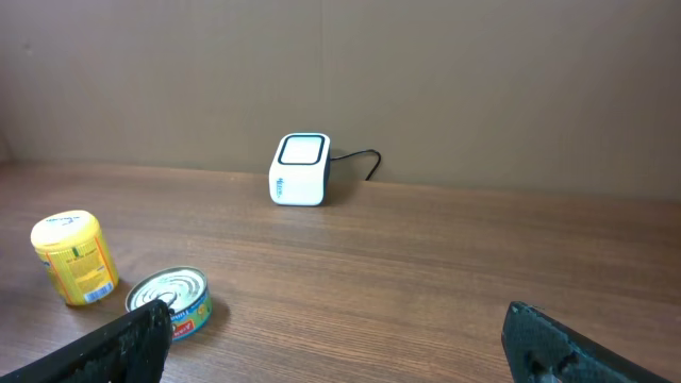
The physical length of the yellow can at x=73, y=256 comes to roughly 4.0 inches.
The scene depth at the yellow can at x=73, y=256 is 13.4 inches.
Straight-line distance, the yellow can at x=73, y=256 to the scanner at x=301, y=168: 12.2 inches.
